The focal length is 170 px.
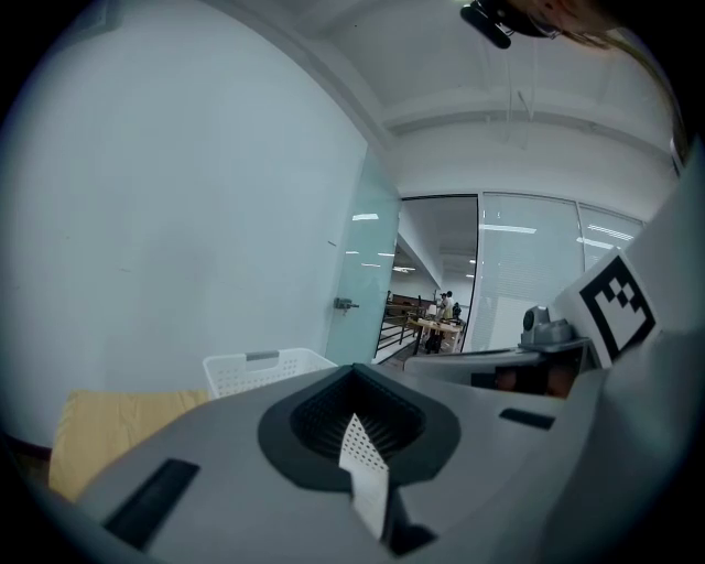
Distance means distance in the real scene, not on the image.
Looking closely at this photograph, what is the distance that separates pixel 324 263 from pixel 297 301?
1.017ft

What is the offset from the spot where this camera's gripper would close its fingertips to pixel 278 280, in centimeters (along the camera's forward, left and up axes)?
(74.5, 40.3, 7.4)

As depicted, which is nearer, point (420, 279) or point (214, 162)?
point (214, 162)

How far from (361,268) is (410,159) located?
1739mm

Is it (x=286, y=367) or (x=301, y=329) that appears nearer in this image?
(x=286, y=367)

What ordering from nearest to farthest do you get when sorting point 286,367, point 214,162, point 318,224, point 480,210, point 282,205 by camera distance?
point 286,367 → point 214,162 → point 282,205 → point 318,224 → point 480,210

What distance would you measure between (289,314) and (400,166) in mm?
2244

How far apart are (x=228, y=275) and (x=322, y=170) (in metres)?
0.85

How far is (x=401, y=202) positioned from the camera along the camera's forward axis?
185.9 centimetres

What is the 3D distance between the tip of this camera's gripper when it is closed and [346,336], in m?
1.27

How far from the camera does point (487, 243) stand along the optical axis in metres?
1.33

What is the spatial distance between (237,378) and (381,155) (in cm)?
265.5

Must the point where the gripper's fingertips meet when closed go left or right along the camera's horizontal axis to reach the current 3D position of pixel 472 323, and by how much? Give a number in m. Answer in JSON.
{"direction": "right", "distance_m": 1.094}

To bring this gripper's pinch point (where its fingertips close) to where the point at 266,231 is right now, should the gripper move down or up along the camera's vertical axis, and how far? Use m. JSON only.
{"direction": "up", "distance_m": 0.314}

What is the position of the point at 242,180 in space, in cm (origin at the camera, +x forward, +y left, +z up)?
(61.2, 49.7, 47.7)

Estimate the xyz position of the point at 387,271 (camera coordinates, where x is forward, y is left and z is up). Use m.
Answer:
(1.758, -0.377, 0.135)

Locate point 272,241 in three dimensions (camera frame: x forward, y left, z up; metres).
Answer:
(0.797, 0.405, 0.218)

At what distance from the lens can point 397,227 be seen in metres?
1.82

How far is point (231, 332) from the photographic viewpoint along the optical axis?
676 mm

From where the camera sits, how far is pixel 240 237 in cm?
66.3

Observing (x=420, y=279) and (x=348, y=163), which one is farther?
(x=420, y=279)

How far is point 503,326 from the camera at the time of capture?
1.18 meters

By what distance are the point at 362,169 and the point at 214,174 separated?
1.11 m

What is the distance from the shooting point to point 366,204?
4.411 feet

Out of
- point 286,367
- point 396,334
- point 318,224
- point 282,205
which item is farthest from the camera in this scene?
point 396,334

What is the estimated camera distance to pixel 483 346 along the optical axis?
4.107ft

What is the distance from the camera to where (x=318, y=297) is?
1116 millimetres
